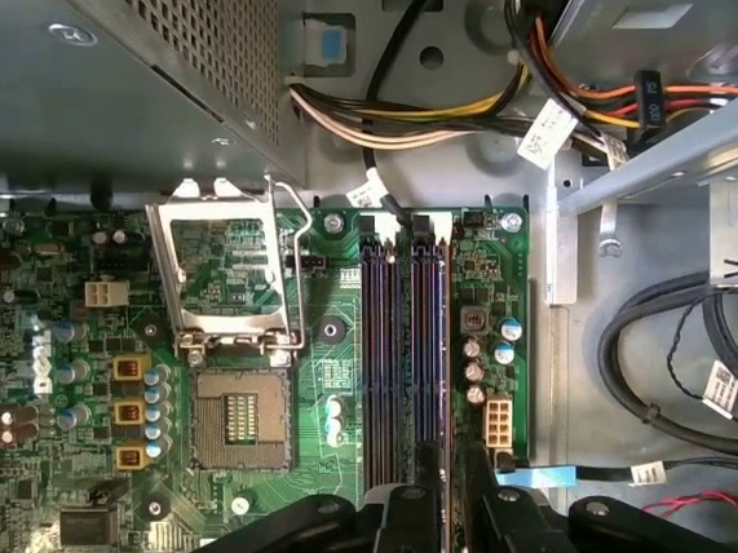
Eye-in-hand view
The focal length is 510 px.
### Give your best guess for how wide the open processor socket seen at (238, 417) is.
4 cm

